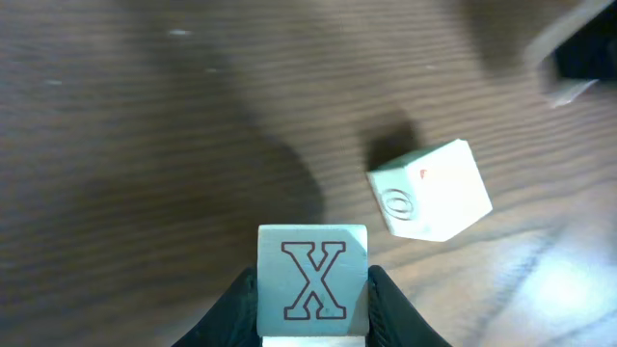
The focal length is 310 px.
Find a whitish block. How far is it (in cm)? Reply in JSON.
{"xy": [311, 255], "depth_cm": 8.4}
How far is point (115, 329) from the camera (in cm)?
10.1
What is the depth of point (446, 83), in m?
0.163
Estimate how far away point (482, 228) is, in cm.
16.2
